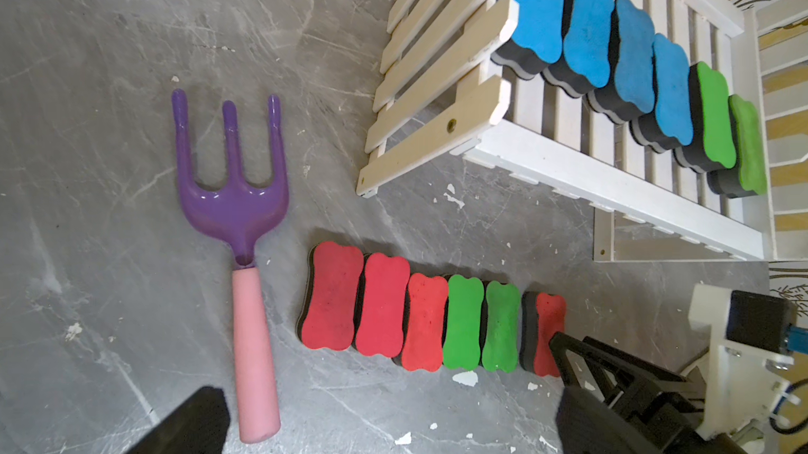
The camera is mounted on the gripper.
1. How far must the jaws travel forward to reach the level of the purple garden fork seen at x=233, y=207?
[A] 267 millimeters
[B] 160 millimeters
[B] 160 millimeters
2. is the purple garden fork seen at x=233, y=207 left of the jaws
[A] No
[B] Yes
[B] Yes
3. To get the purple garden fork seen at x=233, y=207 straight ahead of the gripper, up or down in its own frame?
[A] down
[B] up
[A] down
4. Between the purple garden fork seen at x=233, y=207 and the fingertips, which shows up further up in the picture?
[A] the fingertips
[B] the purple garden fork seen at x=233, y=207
[B] the purple garden fork seen at x=233, y=207
